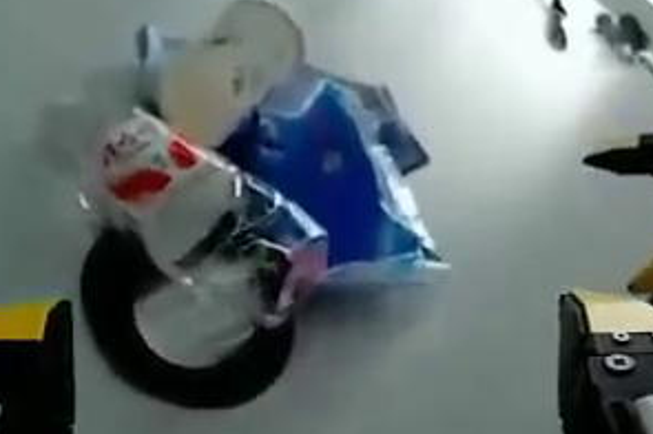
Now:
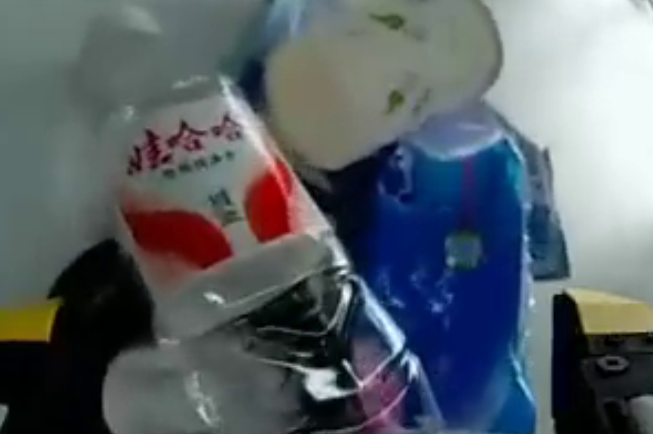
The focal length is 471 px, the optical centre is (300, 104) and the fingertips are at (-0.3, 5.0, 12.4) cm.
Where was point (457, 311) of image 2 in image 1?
[341, 198]
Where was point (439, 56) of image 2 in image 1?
[255, 49]
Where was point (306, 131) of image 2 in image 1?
[193, 125]
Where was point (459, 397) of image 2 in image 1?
[358, 244]
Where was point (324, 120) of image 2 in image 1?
[201, 114]
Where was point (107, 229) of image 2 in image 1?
[104, 223]
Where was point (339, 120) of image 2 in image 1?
[210, 110]
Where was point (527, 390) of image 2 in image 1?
[408, 225]
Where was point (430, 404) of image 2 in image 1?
[339, 254]
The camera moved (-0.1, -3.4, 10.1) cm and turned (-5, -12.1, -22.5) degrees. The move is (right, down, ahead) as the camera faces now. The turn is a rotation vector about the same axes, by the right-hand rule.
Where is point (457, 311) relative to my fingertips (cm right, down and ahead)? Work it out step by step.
Match in image 1: (341, 198)
Lens distortion: too large to triangulate
Estimated depth ≈ 16.9 cm
Right of the camera ≈ 6.3 cm
Down from the camera ≈ 8.3 cm
Offset = (right, down, depth) - fingertips = (6.3, 8.3, 16.9) - (-0.3, 5.0, 12.4) = (6.6, 3.3, 4.5) cm
Is that point where the fingertips would close? no
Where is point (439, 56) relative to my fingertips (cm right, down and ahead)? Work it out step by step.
Match in image 1: (255, 49)
Lens distortion: too large to triangulate
Estimated depth ≈ 17.9 cm
Right of the camera ≈ 5.5 cm
Down from the camera ≈ -1.9 cm
Offset = (right, down, depth) - fingertips = (5.5, -1.9, 17.9) - (-0.3, 5.0, 12.4) = (5.8, -6.9, 5.5) cm
Is that point where the fingertips would close? no
